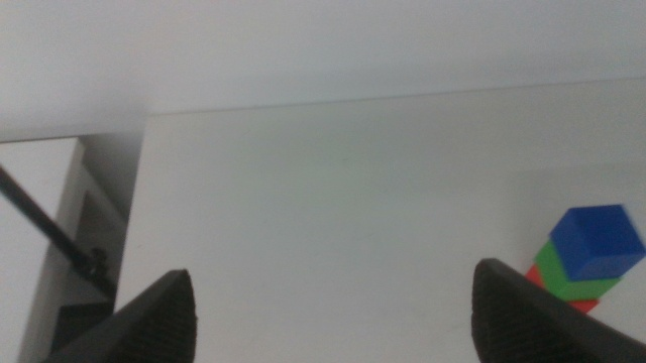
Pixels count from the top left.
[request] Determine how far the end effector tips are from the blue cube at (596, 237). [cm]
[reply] 35.7 cm
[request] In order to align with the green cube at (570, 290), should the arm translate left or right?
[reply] Right
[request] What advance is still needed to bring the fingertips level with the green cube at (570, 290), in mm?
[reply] 262 mm
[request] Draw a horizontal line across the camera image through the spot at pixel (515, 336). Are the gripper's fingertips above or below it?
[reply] Above
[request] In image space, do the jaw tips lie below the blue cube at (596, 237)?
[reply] Yes
